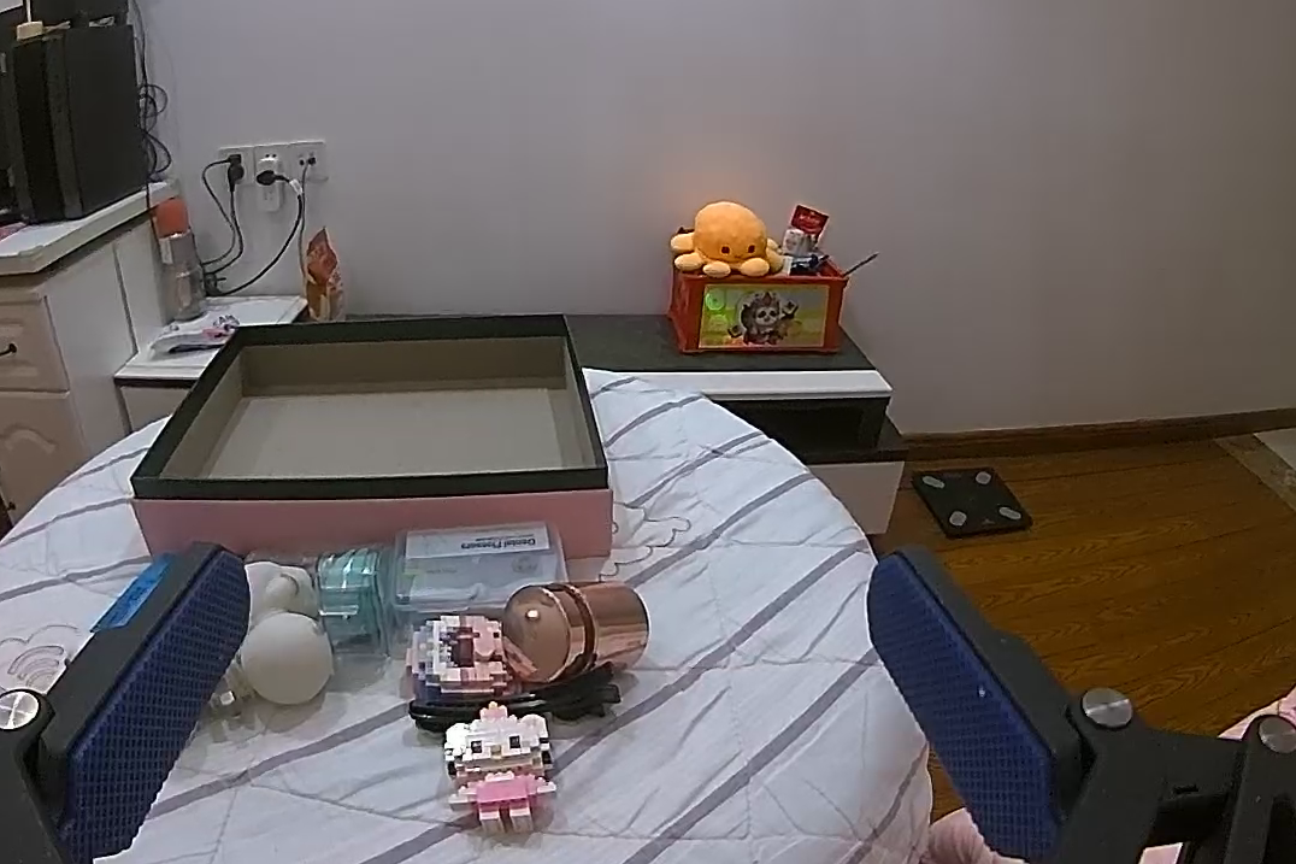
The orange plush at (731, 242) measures 18.9cm across.
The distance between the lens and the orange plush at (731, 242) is 134.2cm.
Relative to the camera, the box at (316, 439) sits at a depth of 52.7cm.
